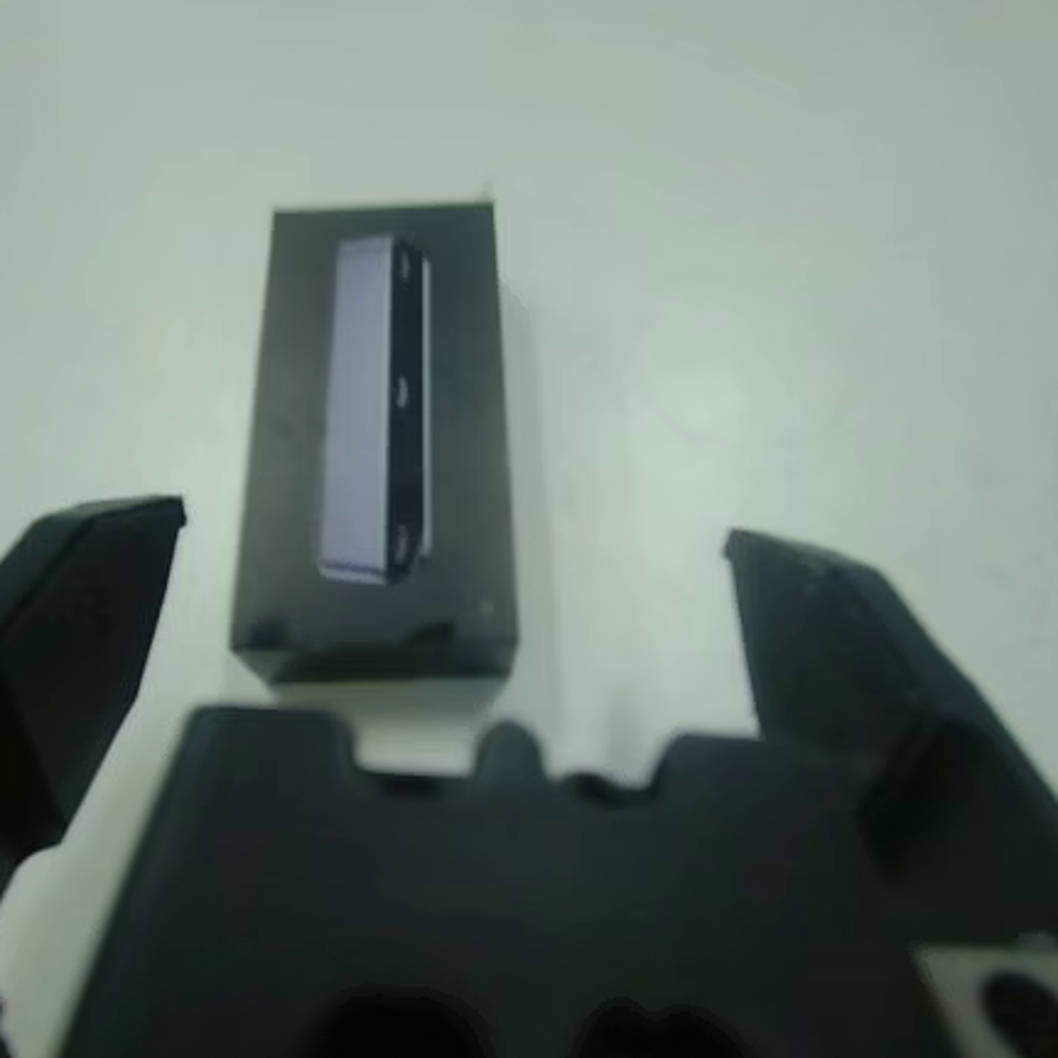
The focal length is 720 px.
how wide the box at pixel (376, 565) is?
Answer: 5.4 cm
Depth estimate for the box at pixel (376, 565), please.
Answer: 14.4 cm
